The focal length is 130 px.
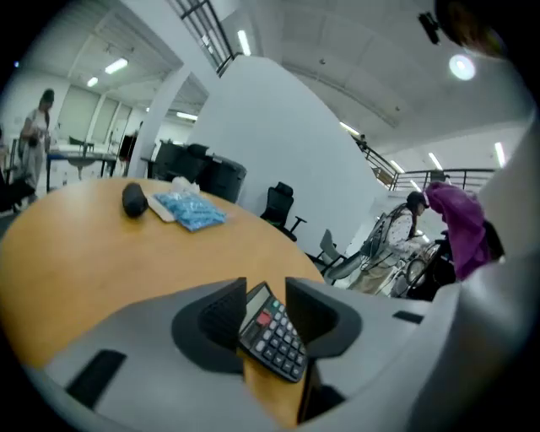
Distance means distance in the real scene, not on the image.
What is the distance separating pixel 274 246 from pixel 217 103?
2935 mm

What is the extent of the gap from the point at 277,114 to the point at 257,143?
67.1 centimetres

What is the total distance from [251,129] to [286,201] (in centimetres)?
143.8

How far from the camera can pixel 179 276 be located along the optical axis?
19.2 centimetres

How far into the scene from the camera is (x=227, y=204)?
0.771 metres

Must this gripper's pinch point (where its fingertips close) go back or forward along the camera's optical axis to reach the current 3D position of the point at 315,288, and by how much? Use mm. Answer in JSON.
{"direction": "back", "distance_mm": 34}

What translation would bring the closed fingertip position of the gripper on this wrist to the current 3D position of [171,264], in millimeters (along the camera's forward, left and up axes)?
(94, 196, -43)

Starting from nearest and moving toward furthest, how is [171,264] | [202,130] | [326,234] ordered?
1. [171,264]
2. [326,234]
3. [202,130]

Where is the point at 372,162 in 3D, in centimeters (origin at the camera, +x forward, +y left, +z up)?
(359.9, -373.9, 190.6)

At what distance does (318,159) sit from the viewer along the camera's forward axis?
6.831 ft

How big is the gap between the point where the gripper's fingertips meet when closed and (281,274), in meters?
0.271

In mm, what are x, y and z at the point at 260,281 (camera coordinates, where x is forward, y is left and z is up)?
(288, 19, -160)

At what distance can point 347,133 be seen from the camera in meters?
1.940

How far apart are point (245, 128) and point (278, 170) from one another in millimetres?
1000

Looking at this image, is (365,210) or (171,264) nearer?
(171,264)

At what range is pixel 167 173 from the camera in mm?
908

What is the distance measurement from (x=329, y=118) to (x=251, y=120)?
1443mm

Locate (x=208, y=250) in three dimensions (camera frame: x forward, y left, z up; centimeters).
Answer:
(30.4, 15.2, -8.9)

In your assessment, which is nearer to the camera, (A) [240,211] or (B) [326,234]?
(A) [240,211]

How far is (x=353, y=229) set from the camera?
7.830 ft

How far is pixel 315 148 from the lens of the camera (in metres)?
2.039

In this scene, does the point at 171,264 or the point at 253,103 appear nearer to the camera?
the point at 171,264

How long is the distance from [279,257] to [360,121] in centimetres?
735.9

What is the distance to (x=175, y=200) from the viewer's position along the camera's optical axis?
37.2 cm

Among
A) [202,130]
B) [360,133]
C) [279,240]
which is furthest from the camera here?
[360,133]

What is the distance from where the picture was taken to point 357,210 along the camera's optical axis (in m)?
2.291

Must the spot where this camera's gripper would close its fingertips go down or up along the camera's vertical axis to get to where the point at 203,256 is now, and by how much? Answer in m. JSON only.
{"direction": "down", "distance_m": 0.044}
